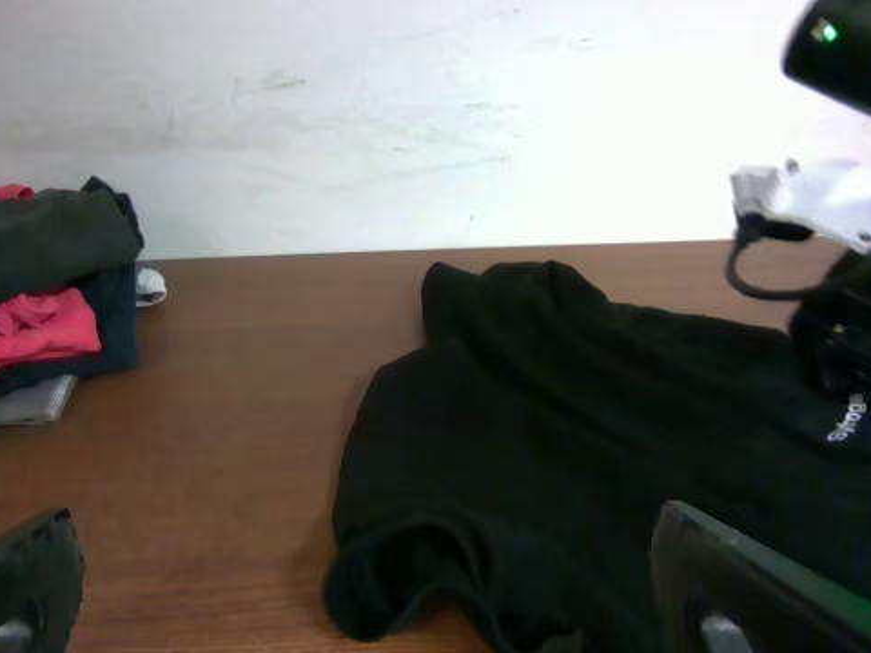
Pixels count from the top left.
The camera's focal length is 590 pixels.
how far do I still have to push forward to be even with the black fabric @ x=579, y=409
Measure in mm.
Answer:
249 mm.
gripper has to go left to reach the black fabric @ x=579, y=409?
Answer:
No.
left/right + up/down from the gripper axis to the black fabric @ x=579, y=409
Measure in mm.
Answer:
Right 135 mm, down 143 mm.
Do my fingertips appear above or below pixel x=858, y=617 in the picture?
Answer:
Above.
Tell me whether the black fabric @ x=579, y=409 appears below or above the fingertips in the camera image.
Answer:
Above.
